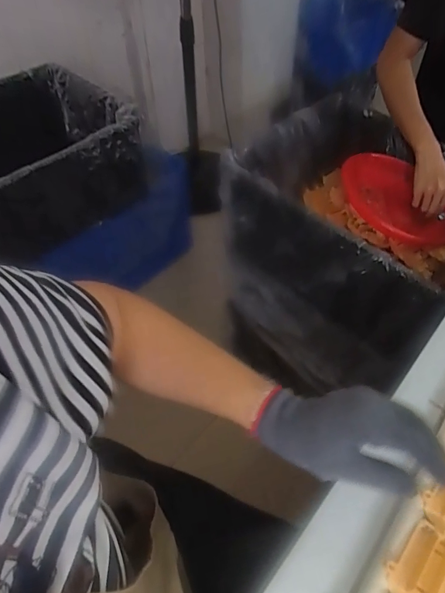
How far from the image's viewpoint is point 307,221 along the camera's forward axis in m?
0.762

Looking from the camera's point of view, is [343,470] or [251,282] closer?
[343,470]

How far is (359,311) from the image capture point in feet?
2.479

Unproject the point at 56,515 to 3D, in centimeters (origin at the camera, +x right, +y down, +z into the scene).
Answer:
(-8.1, 10.9, 19.7)

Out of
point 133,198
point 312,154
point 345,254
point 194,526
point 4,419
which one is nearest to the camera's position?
point 4,419

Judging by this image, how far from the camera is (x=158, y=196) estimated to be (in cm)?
128.2

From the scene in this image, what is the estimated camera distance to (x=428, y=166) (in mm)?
820

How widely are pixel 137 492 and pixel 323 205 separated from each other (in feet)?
2.707

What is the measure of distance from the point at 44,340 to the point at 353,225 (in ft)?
2.600

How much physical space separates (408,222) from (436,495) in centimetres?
73.5

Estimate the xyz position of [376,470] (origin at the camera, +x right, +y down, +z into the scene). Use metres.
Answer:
(0.114, 0.128, 0.273)

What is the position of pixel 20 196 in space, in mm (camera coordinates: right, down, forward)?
(-530, -253, 1210)

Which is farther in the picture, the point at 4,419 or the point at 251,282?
the point at 251,282

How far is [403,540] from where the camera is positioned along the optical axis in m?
0.301

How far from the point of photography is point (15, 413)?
6.96 inches

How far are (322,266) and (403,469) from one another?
55.4cm

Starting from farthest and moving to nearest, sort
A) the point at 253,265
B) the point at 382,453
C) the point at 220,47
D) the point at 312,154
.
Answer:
the point at 220,47
the point at 312,154
the point at 253,265
the point at 382,453

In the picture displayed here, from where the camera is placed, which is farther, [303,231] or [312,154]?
[312,154]

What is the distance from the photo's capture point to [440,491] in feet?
1.058

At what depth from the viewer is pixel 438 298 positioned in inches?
24.74

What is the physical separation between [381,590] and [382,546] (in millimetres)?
34

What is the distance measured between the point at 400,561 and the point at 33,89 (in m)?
1.457

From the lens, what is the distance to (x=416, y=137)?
0.805 m
